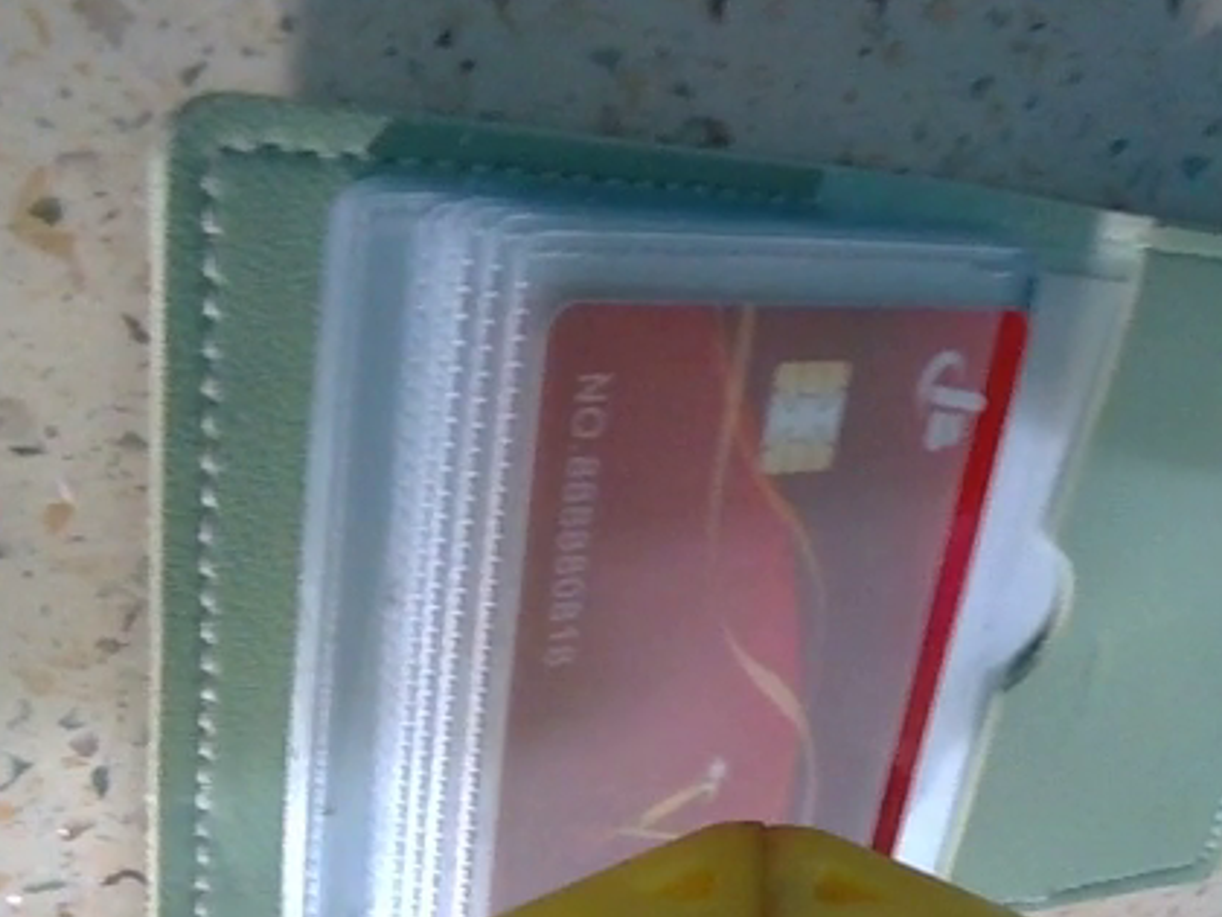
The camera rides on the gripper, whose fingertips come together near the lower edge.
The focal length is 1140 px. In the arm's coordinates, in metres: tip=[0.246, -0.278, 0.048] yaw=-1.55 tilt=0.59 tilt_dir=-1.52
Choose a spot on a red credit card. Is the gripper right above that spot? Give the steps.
Red credit card: pixel (749, 534)
Where the gripper would land: (639, 745)
Offset right in the picture: about 0.012 m
Offset up in the picture: about 0.021 m
Picture right, in the arm's axes = (cos(yaw), sin(yaw)) = (cos(-1.55), sin(-1.55)) = (0.021, -1.000)
Picture up, in the arm's axes = (-sin(yaw), cos(yaw)) = (1.000, 0.021)
Move = offset right * picture right + offset up * picture up = 0.012 * (0.021, -1.000) + 0.021 * (1.000, 0.021) = (0.021, -0.012) m
Target = tip + move = (0.246, -0.278) + (0.021, -0.012) = (0.267, -0.290) m
Distance to move = sqrt(0.021^2 + (-0.012)^2) = 0.024 m
Lined up (within 0.02 m)? 0.024 >= 0.02, so no
